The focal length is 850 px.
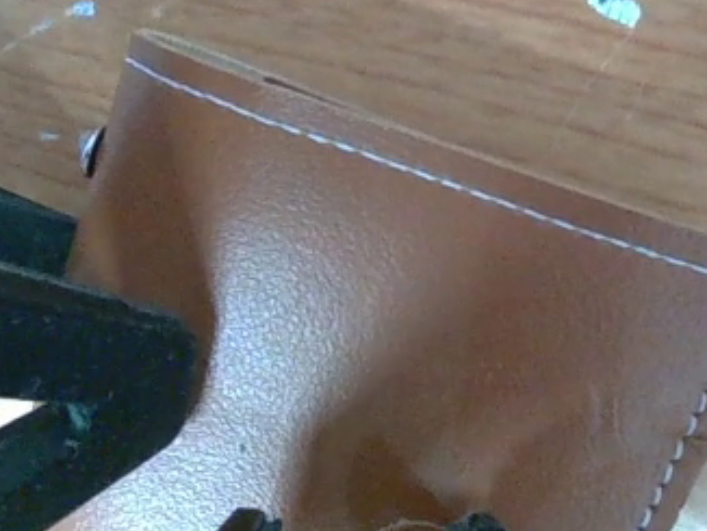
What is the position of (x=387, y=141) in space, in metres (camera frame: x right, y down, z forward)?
(0.004, -0.013, 0.090)

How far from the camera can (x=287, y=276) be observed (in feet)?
0.311

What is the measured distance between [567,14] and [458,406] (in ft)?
0.153

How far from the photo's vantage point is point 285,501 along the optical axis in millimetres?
100

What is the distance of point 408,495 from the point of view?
0.319ft

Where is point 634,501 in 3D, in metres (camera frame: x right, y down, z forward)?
(0.031, 0.026, 0.095)

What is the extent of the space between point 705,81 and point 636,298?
0.027m

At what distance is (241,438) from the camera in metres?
0.100

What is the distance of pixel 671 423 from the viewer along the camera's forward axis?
92mm

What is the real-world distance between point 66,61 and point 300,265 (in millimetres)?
47

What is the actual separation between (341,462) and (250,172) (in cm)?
3.5

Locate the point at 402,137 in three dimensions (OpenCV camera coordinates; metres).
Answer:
(0.005, -0.014, 0.090)

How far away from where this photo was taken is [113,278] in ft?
0.329

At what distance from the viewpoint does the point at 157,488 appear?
10.4 cm

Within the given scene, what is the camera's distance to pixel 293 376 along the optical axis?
0.097 meters

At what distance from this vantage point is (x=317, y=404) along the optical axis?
9.7 centimetres

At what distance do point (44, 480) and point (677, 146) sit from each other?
7.8cm
